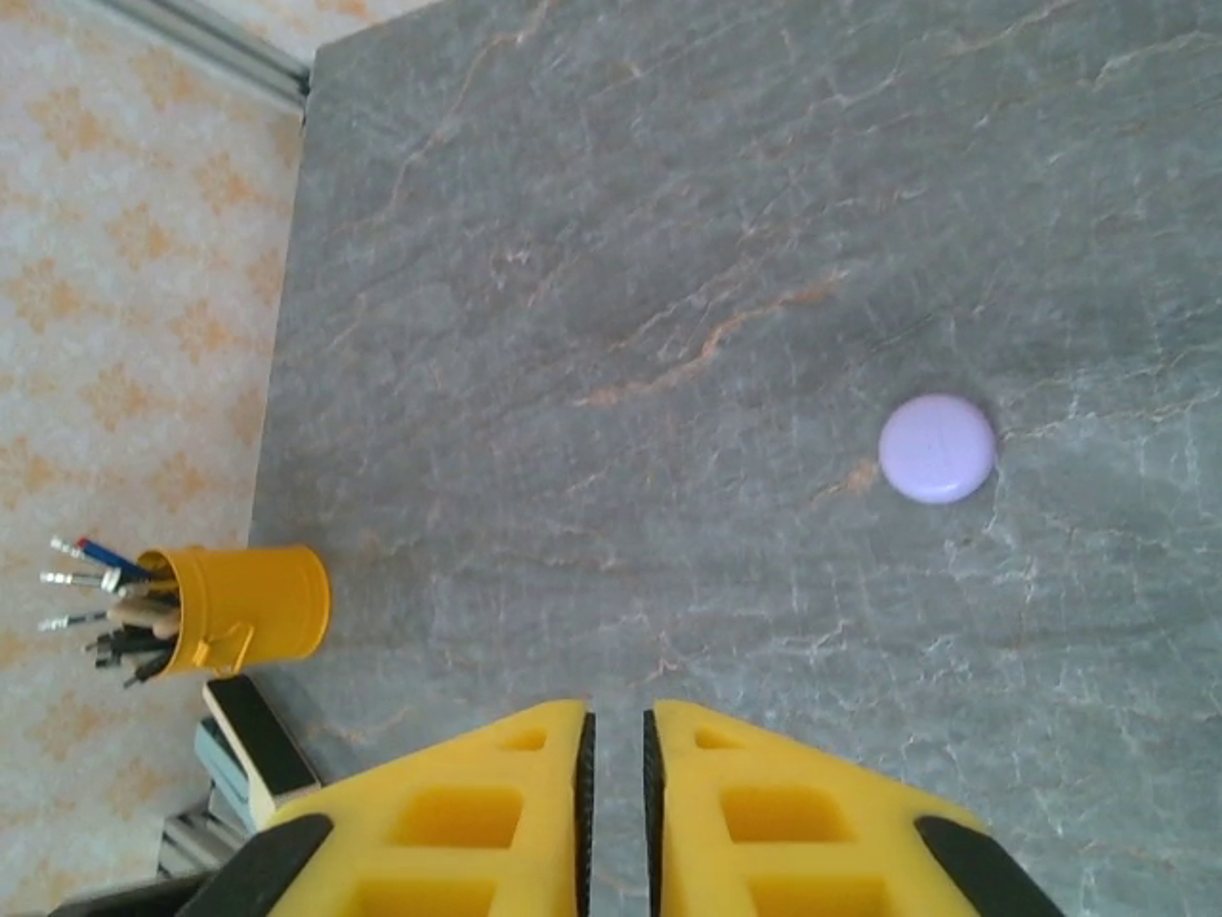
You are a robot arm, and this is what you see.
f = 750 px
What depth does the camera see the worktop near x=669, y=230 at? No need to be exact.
around 18 in
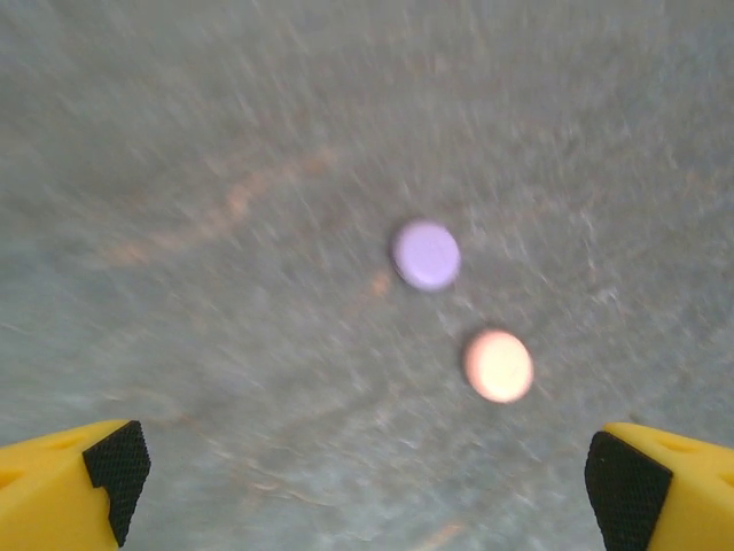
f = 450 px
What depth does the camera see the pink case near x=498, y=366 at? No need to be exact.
around 12 in
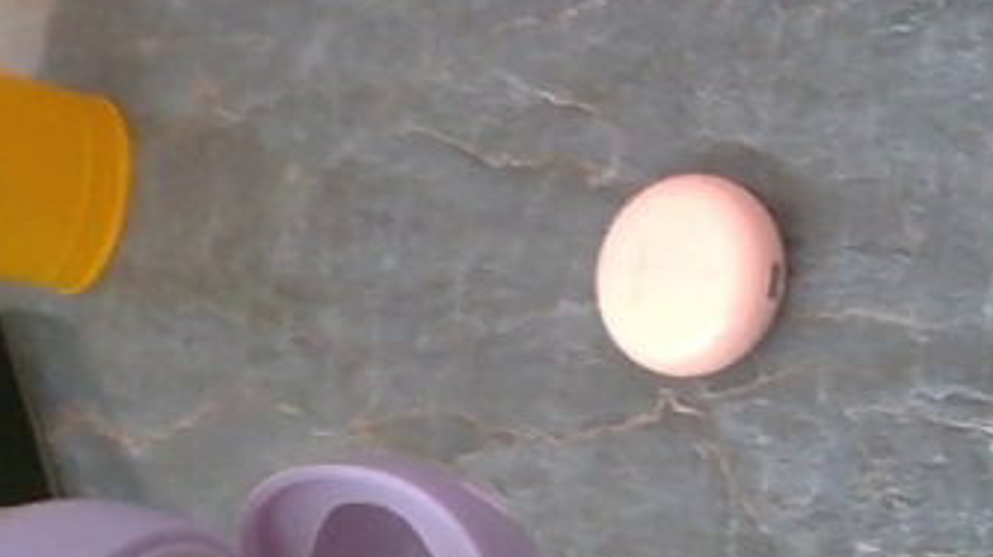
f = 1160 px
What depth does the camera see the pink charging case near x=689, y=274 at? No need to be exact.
around 11 in
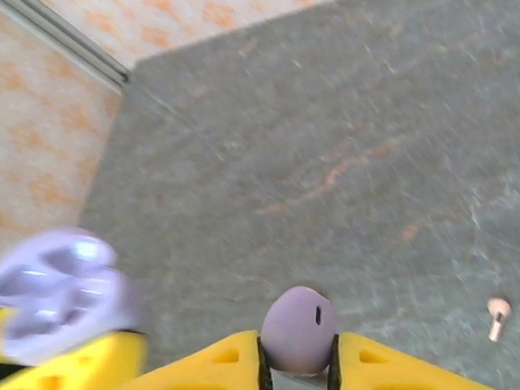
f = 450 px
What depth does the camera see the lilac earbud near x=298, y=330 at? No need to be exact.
around 3 in
